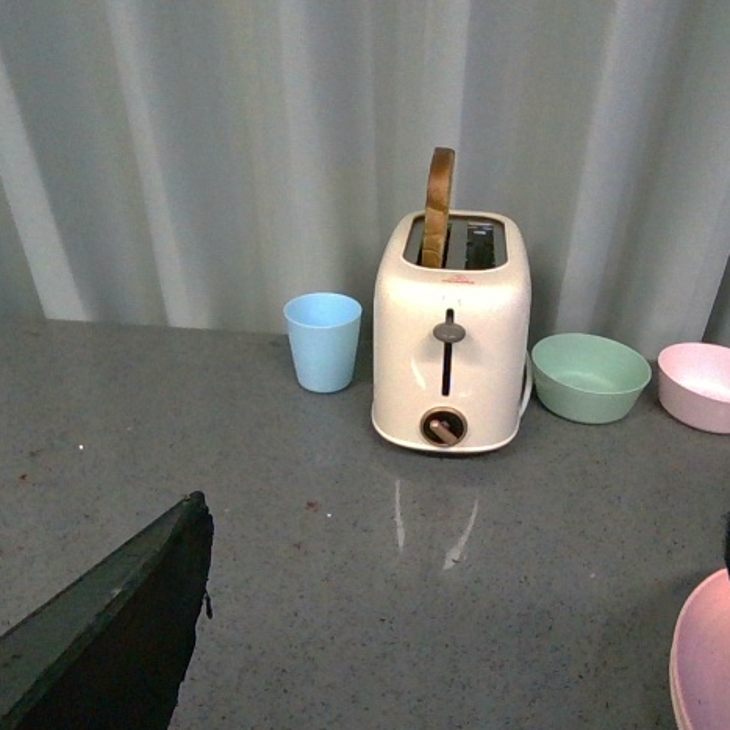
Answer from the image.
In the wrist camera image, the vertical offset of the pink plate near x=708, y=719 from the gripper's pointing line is 27.1 centimetres down.
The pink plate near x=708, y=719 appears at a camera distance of 35.1 centimetres.
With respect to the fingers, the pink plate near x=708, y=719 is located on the right.
